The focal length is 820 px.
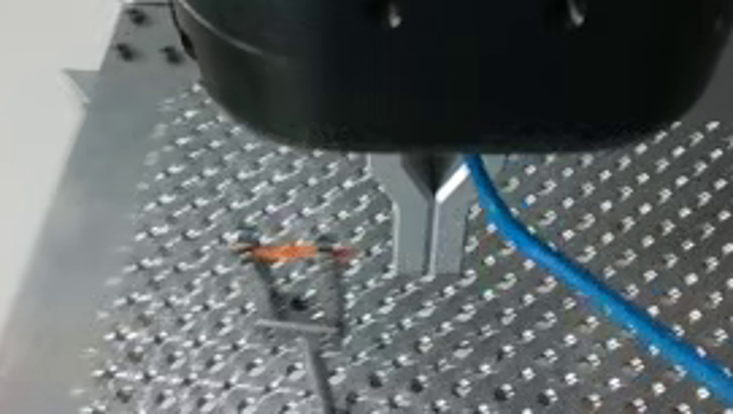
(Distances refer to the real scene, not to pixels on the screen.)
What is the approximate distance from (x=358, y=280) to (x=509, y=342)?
3.25 inches

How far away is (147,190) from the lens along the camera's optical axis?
1.507ft

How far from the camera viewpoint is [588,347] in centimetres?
39.7

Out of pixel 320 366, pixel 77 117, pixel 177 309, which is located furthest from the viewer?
pixel 77 117

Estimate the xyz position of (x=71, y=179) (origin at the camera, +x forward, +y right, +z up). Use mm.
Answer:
(465, -166, 15)

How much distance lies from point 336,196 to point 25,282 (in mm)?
169

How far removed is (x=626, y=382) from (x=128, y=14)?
0.371m

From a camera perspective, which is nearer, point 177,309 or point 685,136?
point 177,309

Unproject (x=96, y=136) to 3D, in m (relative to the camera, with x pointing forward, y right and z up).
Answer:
(0.481, -0.158, 0.041)

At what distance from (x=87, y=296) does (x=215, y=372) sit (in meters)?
0.082

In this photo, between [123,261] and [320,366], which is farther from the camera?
[123,261]

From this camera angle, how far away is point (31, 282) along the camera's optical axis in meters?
0.432

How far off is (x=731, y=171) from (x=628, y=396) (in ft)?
0.480

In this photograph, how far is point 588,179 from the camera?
17.67 inches

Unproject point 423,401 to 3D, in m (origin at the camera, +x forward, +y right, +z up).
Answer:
(0.388, 0.027, -0.092)

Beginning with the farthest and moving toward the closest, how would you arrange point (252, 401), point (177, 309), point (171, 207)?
point (171, 207), point (177, 309), point (252, 401)

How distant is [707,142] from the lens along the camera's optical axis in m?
0.458

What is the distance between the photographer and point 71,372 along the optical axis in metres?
0.405

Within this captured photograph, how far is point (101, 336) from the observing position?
1.359 ft

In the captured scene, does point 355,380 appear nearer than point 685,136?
Yes

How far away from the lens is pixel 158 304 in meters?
0.422

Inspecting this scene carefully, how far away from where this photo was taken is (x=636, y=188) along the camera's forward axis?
0.444 metres

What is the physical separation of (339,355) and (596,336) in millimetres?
126
